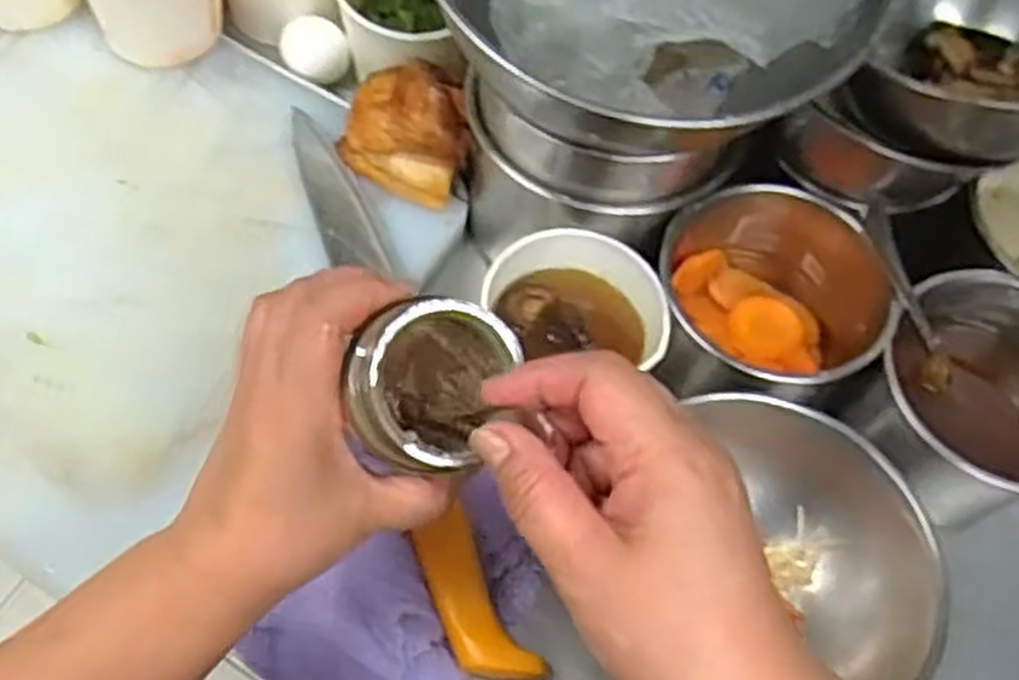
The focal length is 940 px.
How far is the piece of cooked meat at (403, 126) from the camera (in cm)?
56.8
